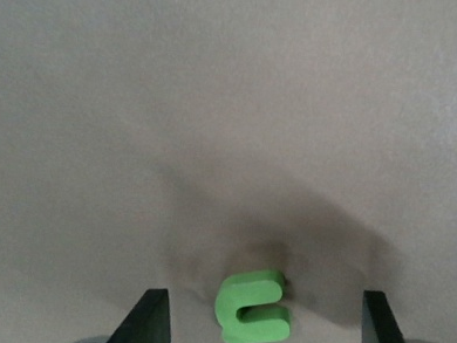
(1) Shift the hand to face the small green letter: how much over and up or down?
Solution: 0.4 centimetres left, 0.6 centimetres up
